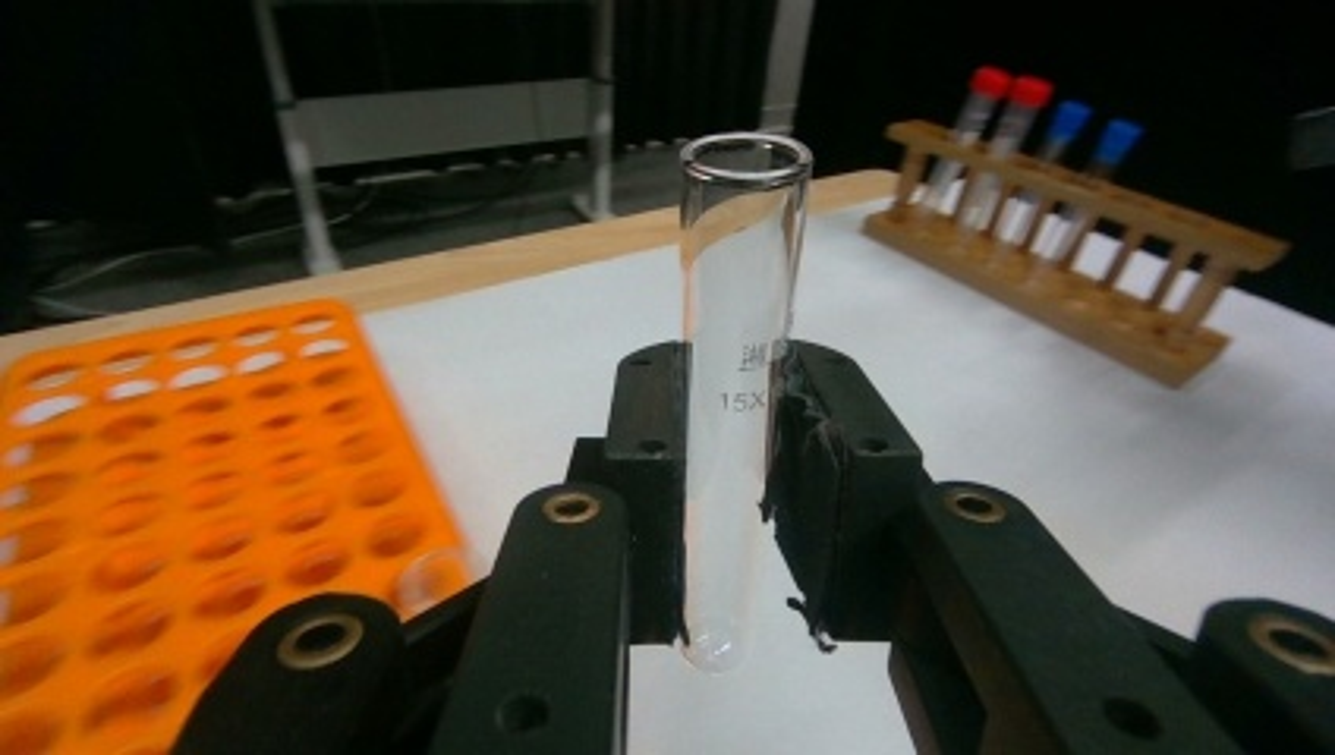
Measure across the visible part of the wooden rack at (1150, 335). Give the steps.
Real size: about 21.4 cm
Edge pixels: (894, 201), (1210, 308)
Size in the image = sqrt((1210 - 894)^2 + (308 - 201)^2) = 334 px
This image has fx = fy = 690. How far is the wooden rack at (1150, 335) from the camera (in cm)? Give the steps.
Depth = focal length * real size / size in the image = 690 * 21.4 / 334 = 44.2 cm
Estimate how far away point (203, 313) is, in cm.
41.1
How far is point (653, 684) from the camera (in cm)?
22.5
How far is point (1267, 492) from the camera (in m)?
0.33
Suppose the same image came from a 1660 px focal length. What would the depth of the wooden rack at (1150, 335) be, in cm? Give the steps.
Depth = focal length * real size / size in the image = 1660 * 21.4 / 334 = 106.4 cm
